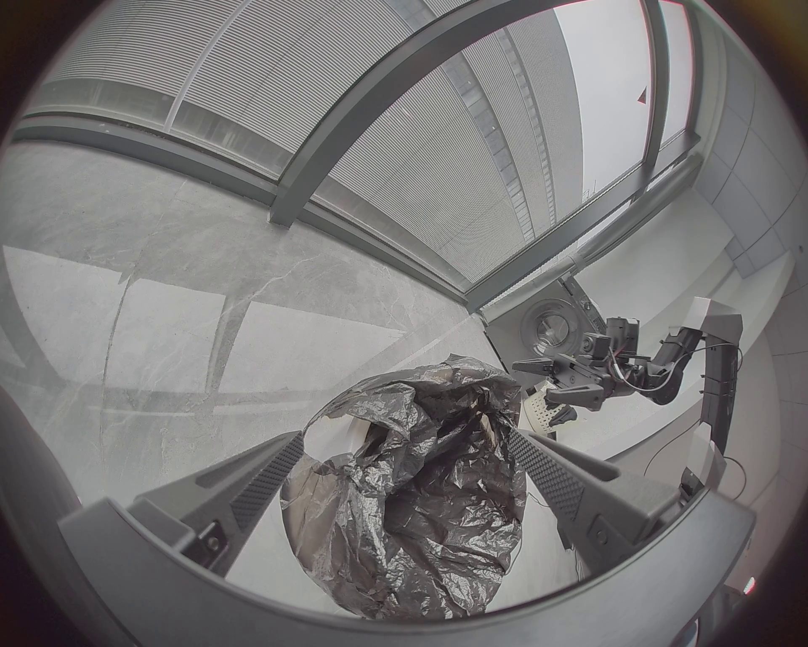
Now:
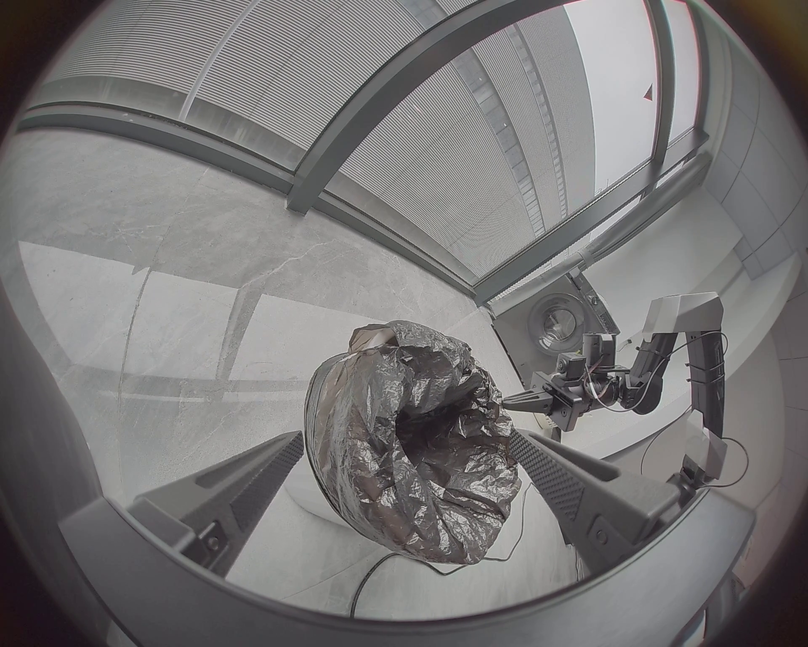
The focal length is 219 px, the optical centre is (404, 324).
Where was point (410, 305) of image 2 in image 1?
[401, 319]
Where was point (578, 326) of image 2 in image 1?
[571, 332]
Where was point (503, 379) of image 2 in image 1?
hidden
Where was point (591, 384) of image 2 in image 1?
moved
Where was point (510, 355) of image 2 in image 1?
[503, 361]
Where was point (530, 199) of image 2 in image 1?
[519, 201]
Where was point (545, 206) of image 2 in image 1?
[534, 208]
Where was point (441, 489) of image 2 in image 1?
[438, 546]
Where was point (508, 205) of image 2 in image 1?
[500, 212]
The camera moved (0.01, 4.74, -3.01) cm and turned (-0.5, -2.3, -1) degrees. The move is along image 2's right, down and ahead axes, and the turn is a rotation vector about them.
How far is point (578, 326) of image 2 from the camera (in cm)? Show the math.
In image 1: (571, 332)
Lens distortion: too large to triangulate
Depth ≈ 128.9 cm
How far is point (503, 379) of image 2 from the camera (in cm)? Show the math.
In image 1: hidden, so can't triangulate
Depth ≈ 124.3 cm
